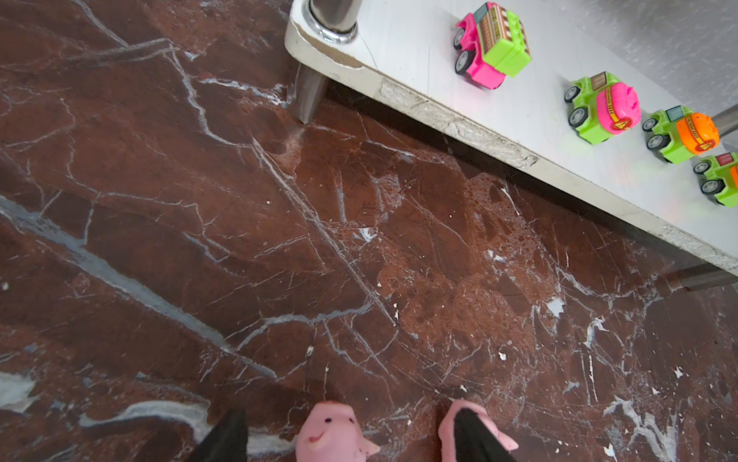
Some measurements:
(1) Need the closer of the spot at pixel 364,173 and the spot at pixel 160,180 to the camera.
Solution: The spot at pixel 160,180
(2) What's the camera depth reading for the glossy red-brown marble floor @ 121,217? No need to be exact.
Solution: 15 cm
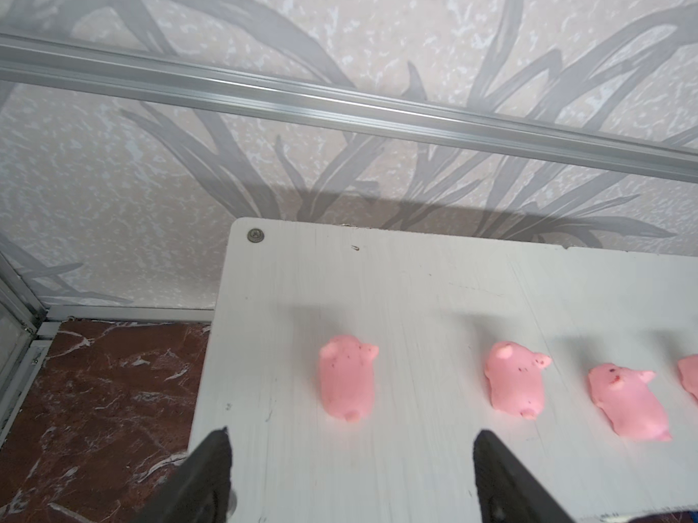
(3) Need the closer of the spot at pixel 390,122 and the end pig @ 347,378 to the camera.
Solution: The end pig @ 347,378
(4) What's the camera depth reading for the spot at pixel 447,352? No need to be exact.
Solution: 24 cm
